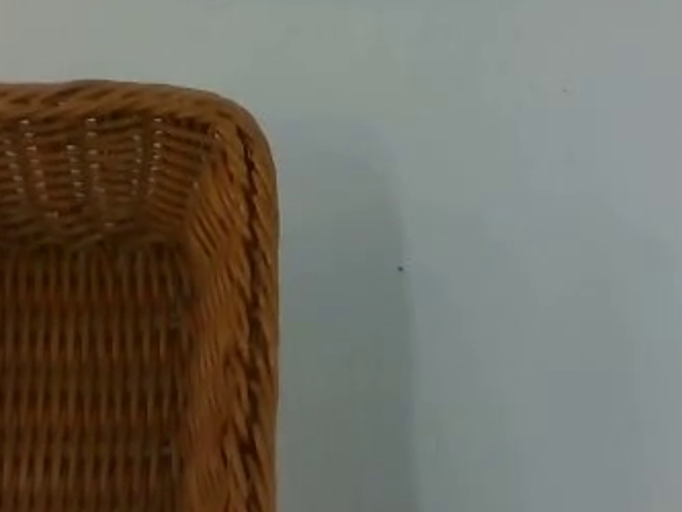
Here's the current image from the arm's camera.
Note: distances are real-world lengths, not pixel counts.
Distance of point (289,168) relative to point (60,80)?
Around 10.4 cm
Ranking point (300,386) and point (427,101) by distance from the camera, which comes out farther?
Point (427,101)
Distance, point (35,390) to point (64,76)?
Around 14.5 cm
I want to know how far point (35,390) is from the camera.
Around 43.5 cm
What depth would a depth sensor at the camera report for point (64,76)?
Around 51.4 cm
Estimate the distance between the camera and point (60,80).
Around 51.3 cm
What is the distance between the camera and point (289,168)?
Around 49.5 cm
